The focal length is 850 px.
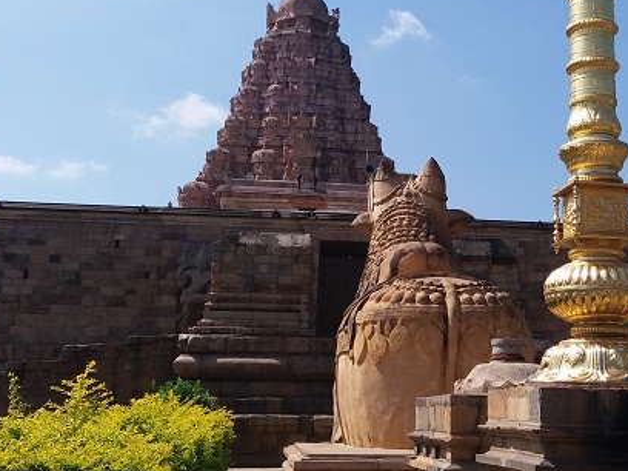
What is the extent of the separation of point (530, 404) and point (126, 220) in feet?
58.8

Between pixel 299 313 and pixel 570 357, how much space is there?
46.7 feet

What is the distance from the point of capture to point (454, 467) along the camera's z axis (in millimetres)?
6262

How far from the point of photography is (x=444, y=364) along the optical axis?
27.1ft

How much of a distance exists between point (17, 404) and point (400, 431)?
3603 mm

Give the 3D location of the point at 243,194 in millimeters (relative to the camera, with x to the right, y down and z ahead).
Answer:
(-2602, -1545, 32542)

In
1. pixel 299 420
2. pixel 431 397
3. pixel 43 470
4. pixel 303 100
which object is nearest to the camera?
pixel 43 470

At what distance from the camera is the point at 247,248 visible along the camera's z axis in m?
19.4

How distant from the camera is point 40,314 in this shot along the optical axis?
68.7ft

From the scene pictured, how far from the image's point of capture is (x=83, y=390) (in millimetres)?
6094

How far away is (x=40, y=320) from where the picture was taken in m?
20.9

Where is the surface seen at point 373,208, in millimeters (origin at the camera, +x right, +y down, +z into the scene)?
(761, -344, 10840)

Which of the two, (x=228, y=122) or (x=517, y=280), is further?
(x=228, y=122)

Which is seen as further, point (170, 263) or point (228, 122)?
point (228, 122)

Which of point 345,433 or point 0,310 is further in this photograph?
point 0,310

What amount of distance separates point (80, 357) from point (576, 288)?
14.8 meters

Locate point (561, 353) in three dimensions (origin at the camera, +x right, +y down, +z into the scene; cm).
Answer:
(142, 68, 481)

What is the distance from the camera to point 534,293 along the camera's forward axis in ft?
68.7

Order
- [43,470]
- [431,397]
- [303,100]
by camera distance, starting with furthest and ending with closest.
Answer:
[303,100] > [431,397] > [43,470]

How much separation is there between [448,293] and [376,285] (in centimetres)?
104

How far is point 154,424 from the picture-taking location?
6.13 metres

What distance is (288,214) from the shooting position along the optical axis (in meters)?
21.0

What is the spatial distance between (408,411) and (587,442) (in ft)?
13.4
